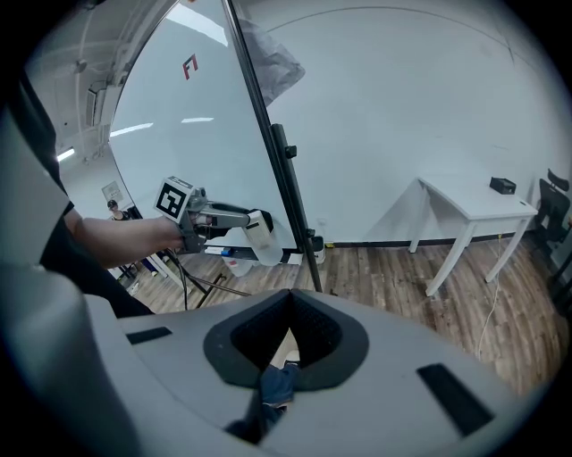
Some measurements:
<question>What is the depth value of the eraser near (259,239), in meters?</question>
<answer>0.320</answer>
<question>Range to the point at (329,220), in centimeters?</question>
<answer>132.4</answer>
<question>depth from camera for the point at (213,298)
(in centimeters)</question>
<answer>127.3</answer>
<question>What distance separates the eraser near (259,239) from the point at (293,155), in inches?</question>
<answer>8.0</answer>
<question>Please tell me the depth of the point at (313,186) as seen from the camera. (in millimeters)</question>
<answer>1176</answer>
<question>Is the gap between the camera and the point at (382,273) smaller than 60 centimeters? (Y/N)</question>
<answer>N</answer>
